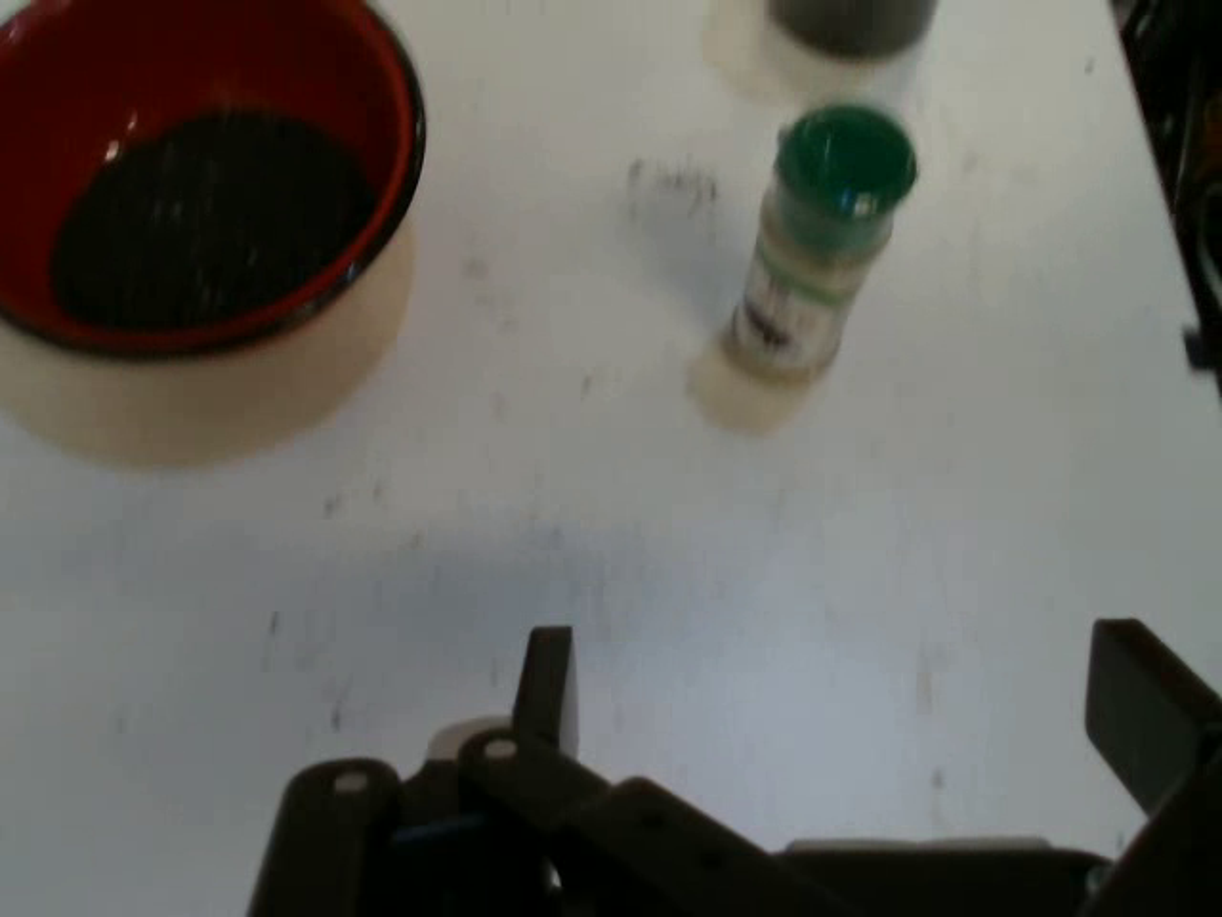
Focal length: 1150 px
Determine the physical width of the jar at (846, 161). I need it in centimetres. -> 3.5
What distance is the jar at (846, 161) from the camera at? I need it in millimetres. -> 316
